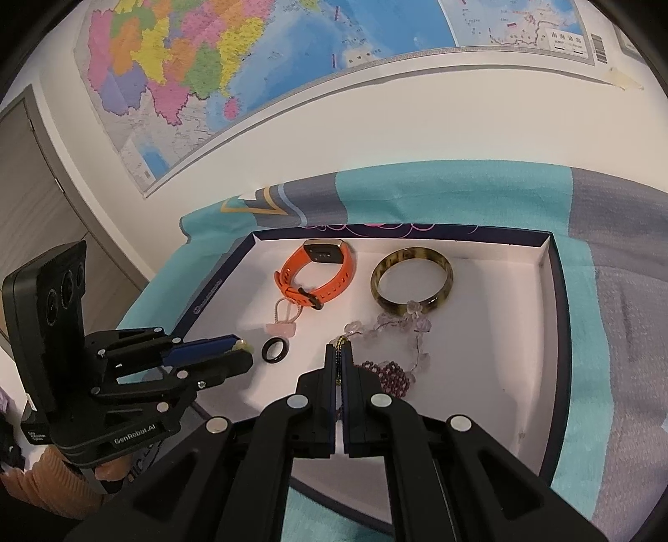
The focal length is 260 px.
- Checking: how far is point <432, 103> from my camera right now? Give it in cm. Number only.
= 17.5
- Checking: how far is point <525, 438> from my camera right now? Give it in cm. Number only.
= 8.7
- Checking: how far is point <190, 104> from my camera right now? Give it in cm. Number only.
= 26.5
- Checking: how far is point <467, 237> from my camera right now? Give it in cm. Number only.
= 16.6
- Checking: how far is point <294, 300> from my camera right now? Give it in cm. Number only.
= 20.6
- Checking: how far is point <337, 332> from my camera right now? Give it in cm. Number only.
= 18.1
